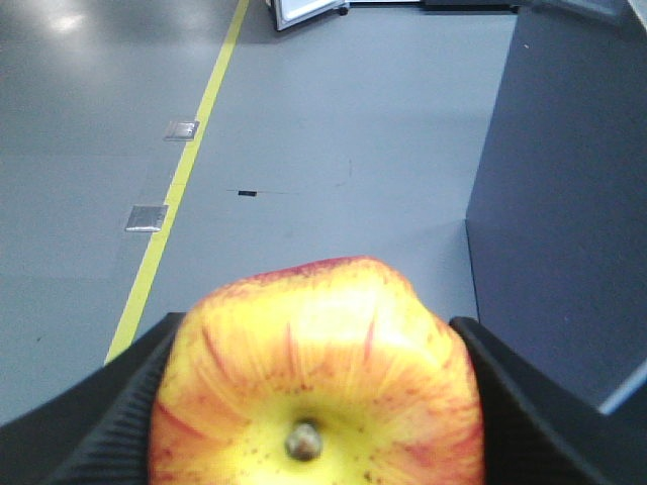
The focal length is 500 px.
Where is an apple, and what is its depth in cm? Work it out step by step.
Pixel: (313, 373)
Edge pixels: (165, 370), (472, 370)
Size in pixels = 472 - 165 = 307 px
Actual size ≈ 6.2 cm
Distance from the camera = focal length × actual size / size in pixels = 500 × 6.2 / 307 = 10.1 cm
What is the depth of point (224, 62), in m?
2.234
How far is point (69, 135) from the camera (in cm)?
195.8
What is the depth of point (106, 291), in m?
1.482
